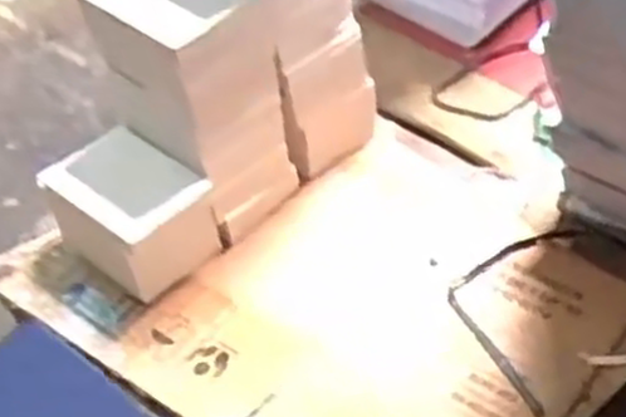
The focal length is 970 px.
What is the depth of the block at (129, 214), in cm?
147.8
